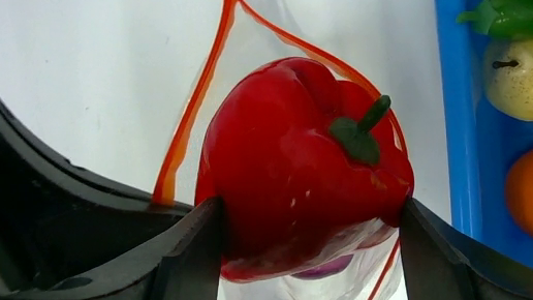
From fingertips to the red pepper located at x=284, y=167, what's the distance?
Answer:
About 31 mm from the red pepper located at x=284, y=167.
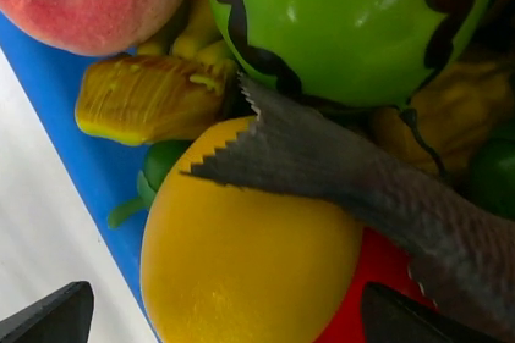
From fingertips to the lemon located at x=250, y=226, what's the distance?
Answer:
About 37 mm from the lemon located at x=250, y=226.
